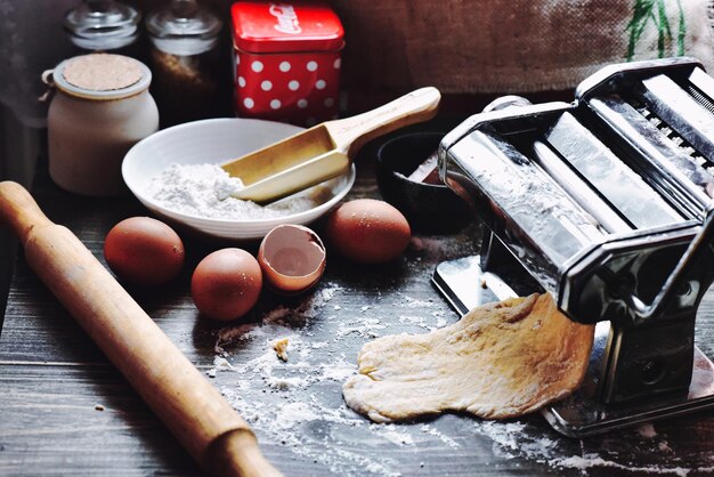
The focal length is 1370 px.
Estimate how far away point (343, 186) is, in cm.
99.2
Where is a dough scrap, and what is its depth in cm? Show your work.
Position in the image: (475, 364)
Edge pixels: (342, 391), (591, 341)
Size in pixels = sqrt((591 - 342)**2 + (391 - 341)**2) = 254 px
True size ~ 15.7 cm
Depth = focal length * true size / size in pixels = 1370 * 15.7 / 254 = 84.7 cm
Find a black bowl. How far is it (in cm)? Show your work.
Position in the image: (415, 193)
Edge pixels: (389, 140), (449, 232)
Size in pixels = sqrt((449 - 389)**2 + (232 - 140)**2) = 110 px
True size ~ 7.7 cm
Depth = focal length * true size / size in pixels = 1370 * 7.7 / 110 = 95.9 cm
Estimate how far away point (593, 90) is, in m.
0.866
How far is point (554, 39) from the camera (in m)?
1.044
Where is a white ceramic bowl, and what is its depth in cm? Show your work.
Position in the image: (216, 152)
Edge pixels: (127, 154), (348, 191)
Size in pixels = sqrt((348 - 127)**2 + (191 - 154)**2) = 224 px
True size ~ 16.5 cm
Depth = focal length * true size / size in pixels = 1370 * 16.5 / 224 = 100.9 cm
